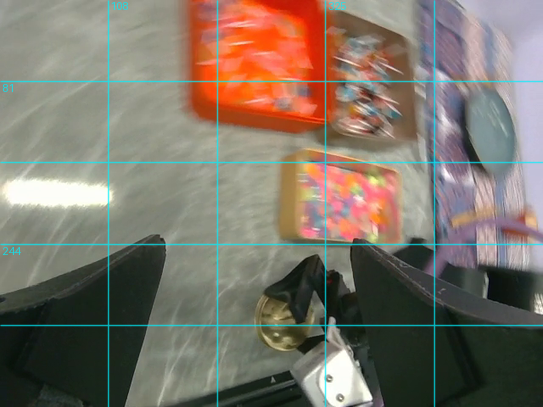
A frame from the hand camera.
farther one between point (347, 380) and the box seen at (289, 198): The box seen at (289, 198)
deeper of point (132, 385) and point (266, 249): Point (266, 249)
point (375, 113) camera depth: 22 inches
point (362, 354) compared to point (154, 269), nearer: Point (154, 269)
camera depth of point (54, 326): 3 inches
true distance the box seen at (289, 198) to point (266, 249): 3 inches
